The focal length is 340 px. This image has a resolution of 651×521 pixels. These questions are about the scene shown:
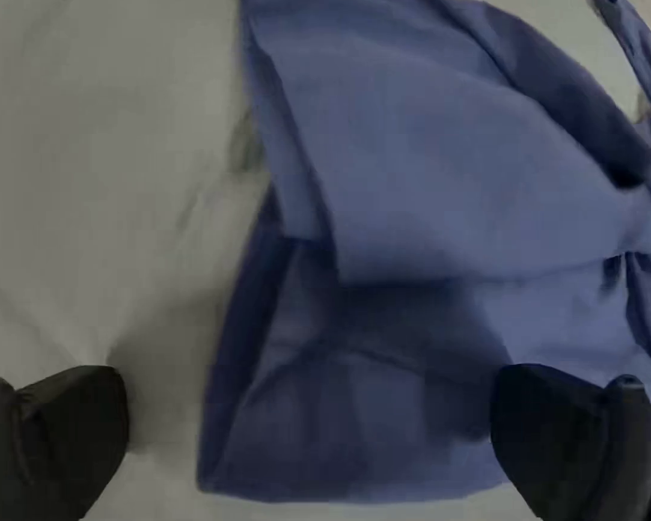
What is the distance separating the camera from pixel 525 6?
0.455ft

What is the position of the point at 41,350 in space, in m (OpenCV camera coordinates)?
(-0.089, 0.032, 0.083)

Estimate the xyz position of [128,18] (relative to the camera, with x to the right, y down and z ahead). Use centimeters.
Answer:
(-7.3, -8.8, 9.1)

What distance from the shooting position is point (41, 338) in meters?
0.083

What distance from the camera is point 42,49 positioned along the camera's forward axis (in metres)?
0.083

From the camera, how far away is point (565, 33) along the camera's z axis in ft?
0.476

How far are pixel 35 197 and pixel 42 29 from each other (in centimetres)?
7.3

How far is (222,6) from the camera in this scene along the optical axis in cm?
10.0

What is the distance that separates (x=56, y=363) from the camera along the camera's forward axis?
0.083 meters

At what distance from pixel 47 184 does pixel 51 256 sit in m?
0.024

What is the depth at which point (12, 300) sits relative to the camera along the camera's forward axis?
8.0 centimetres

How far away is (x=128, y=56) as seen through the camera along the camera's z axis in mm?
92

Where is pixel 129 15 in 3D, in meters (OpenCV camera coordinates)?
(-0.074, -0.089, 0.091)

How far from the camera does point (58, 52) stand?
8.5cm
